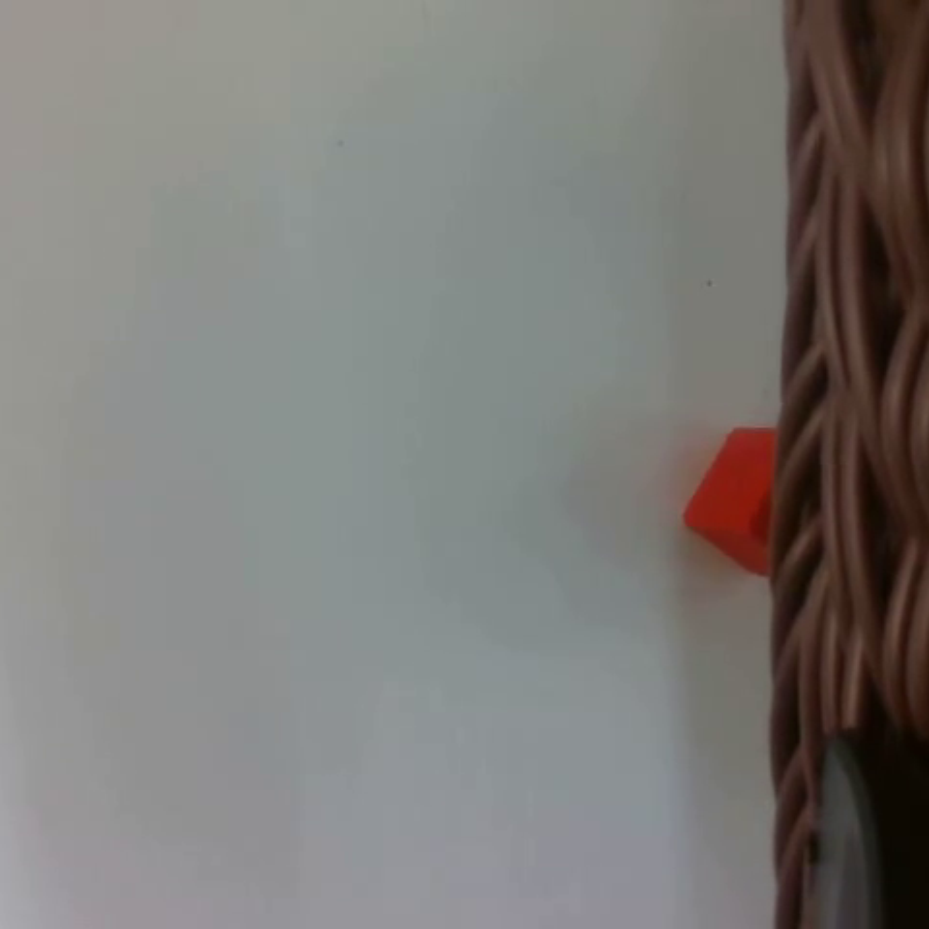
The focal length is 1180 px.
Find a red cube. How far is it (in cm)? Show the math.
Pixel: (736, 500)
Endpoints: (726, 556), (732, 433)
Size in the image = √((732 − 726)² + (556 − 433)²) = 123 px
True size ≈ 3.3 cm
Depth = focal length × true size ÷ size in the image = 1180 × 3.3 ÷ 123 = 31.7 cm
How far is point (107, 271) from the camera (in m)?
0.26
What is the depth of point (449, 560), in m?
0.29
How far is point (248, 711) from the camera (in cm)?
27.6
